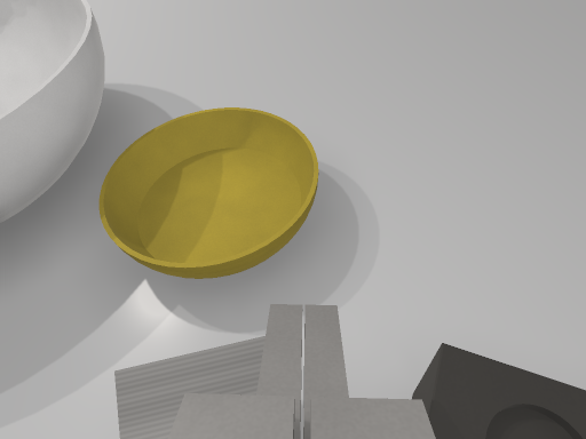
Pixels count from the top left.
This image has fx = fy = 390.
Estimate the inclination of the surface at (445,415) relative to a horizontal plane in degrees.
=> 0
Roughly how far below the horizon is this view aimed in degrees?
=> 51
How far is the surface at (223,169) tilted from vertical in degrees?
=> 90
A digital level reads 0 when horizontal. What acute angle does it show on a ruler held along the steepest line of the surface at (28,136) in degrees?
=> 78
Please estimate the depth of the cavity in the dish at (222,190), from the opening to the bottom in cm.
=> 2.3
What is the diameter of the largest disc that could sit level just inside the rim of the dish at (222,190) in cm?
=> 11.0
